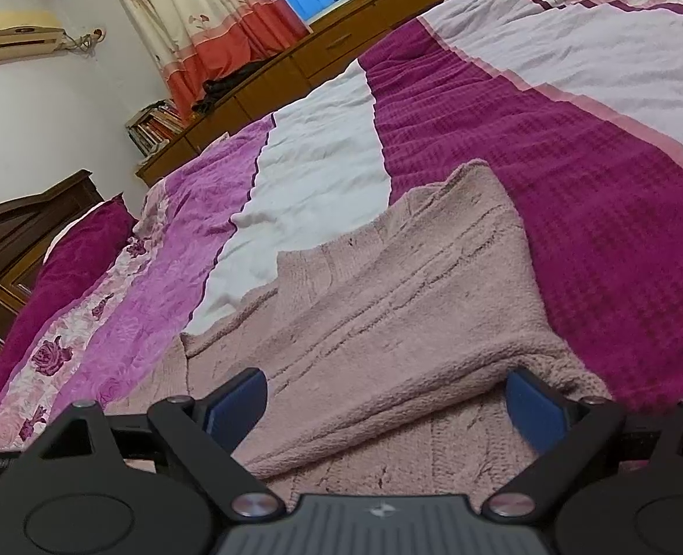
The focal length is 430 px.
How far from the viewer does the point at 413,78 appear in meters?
0.752

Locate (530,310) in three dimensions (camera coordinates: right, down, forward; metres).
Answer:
(0.075, 0.014, 0.161)

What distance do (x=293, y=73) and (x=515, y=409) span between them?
2378 millimetres

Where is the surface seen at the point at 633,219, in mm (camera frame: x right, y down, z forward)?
(138, -28, 172)

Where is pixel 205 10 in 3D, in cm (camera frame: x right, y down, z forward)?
(-86.5, -159.3, 217.4)

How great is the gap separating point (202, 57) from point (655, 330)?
2686 millimetres

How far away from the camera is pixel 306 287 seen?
33.0 cm

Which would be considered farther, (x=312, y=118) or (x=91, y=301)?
(x=91, y=301)

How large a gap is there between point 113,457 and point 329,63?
94.09 inches

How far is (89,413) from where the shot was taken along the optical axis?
0.264 feet

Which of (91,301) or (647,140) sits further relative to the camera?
(91,301)

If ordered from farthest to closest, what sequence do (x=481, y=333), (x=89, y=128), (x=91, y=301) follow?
(x=89, y=128), (x=91, y=301), (x=481, y=333)

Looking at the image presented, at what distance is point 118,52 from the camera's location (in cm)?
241.8

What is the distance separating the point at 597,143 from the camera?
0.234 metres

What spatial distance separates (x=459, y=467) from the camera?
0.137 m

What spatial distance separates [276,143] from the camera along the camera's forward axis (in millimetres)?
937

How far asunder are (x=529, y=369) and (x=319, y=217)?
1.206 ft

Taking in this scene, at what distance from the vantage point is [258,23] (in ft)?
7.245

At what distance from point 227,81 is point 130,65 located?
2.915 feet

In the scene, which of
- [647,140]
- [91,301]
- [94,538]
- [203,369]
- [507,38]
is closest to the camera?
[94,538]

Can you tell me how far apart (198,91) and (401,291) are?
2.575 meters

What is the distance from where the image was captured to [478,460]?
0.135 metres

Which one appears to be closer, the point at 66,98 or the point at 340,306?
the point at 340,306
